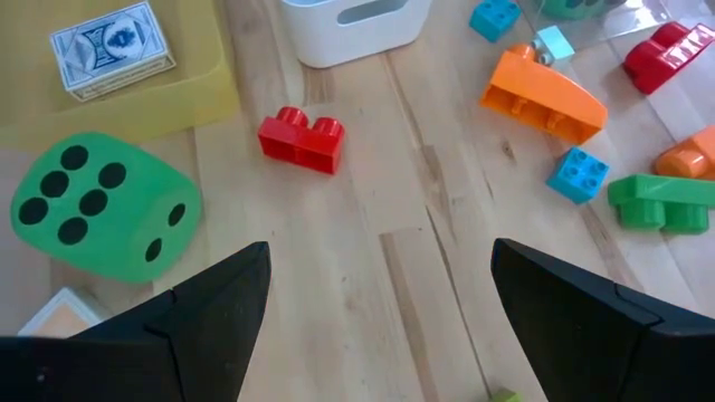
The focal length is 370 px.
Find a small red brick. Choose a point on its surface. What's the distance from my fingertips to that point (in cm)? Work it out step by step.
Where the fingertips would meet: pixel (390, 261), depth ≈ 10.9 cm
Small red brick: pixel (301, 139), depth ≈ 27.8 cm
Forward = object depth - fingertip depth = 27.8 - 10.9 = 16.9 cm
Right of the fingertips ≈ -5.2 cm
Down from the fingertips ≈ -6.4 cm
Total distance = √(forward² + right² + down²) = √(16.9² + (-5.2)² + (-6.4)²) = 18.8 cm
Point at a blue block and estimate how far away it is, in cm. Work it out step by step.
Pixel: (579, 173)
Edges: (566, 196), (592, 155)
Size in pixels = √((592 - 566)² + (196 - 155)²) = 49 px
True size ≈ 3.8 cm
Depth = focal length × true size / size in pixels = 370 × 3.8 / 49 = 28.7 cm
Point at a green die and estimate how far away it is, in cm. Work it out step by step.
Pixel: (103, 206)
Edges: (78, 266), (137, 147)
Size in pixels = √((137 - 78)² + (266 - 147)²) = 133 px
True size ≈ 7.8 cm
Depth = focal length × true size / size in pixels = 370 × 7.8 / 133 = 21.7 cm
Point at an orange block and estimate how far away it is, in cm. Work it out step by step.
Pixel: (544, 94)
Edges: (494, 70), (605, 119)
Size in pixels = √((605 - 494)² + (119 - 70)²) = 121 px
True size ≈ 9.6 cm
Depth = focal length × true size / size in pixels = 370 × 9.6 / 121 = 29.4 cm
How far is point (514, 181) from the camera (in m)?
0.303
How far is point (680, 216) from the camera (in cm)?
27.1
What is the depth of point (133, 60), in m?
0.315
